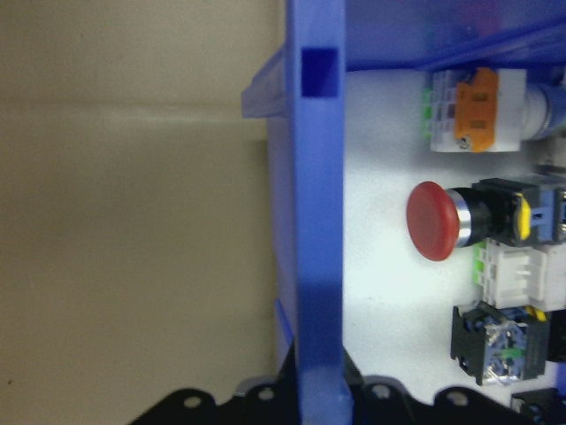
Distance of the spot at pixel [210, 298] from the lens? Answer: 28.9 centimeters
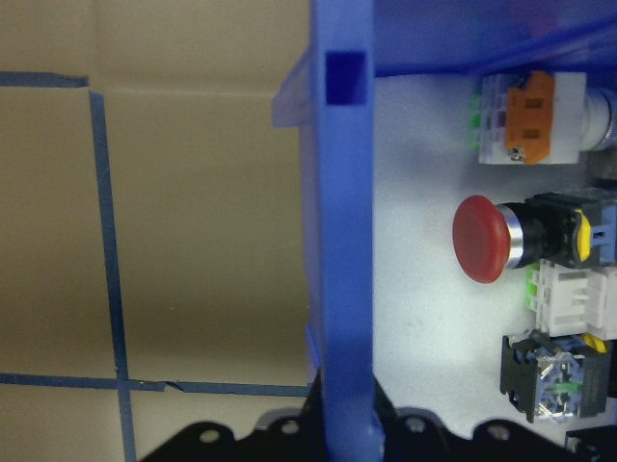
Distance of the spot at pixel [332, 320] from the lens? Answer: 9.9 centimeters
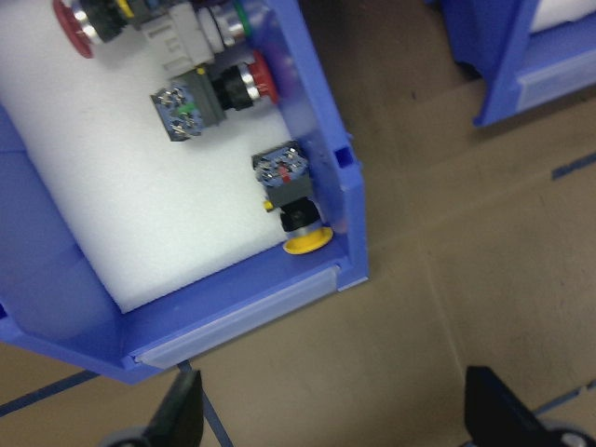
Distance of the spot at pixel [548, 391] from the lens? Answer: 43.6 centimeters
